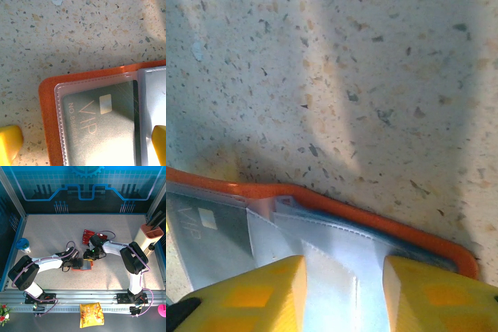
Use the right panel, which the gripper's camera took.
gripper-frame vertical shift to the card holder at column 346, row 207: 1.6 centimeters up
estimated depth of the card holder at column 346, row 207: 9.8 centimeters
